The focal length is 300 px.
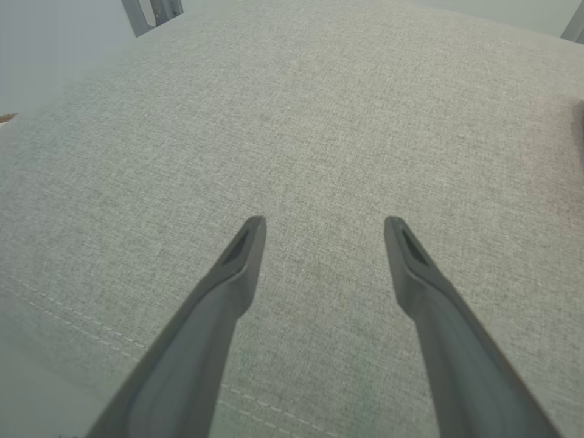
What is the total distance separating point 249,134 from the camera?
0.598 feet

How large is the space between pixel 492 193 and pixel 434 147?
0.139ft

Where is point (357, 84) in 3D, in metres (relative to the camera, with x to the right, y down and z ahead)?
(0.047, -0.097, 0.209)

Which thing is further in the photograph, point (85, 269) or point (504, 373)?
point (85, 269)

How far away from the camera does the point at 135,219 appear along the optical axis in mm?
157

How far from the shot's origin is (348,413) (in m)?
0.112

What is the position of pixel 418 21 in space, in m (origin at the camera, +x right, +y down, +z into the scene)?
(0.127, -0.199, 0.282)

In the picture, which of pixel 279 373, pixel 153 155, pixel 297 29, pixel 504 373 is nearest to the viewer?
pixel 504 373

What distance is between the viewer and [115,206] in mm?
161

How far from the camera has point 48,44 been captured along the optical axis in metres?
0.538

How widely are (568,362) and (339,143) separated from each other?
151 millimetres

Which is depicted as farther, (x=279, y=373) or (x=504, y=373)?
(x=279, y=373)

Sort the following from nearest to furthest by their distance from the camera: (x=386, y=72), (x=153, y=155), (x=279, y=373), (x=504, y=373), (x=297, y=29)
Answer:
(x=504, y=373) < (x=279, y=373) < (x=153, y=155) < (x=386, y=72) < (x=297, y=29)

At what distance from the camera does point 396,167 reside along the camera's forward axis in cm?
16.6

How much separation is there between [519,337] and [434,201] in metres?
0.073

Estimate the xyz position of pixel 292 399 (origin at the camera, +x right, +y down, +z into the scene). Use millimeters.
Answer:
(1, 70, 116)

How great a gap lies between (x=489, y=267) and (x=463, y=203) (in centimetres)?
3.6

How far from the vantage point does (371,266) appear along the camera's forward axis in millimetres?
138

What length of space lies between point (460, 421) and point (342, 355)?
0.213 ft

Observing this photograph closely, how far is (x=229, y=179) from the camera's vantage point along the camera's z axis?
16.6 centimetres

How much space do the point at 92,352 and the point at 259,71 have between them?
0.649ft

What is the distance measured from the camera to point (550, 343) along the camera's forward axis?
0.383 feet
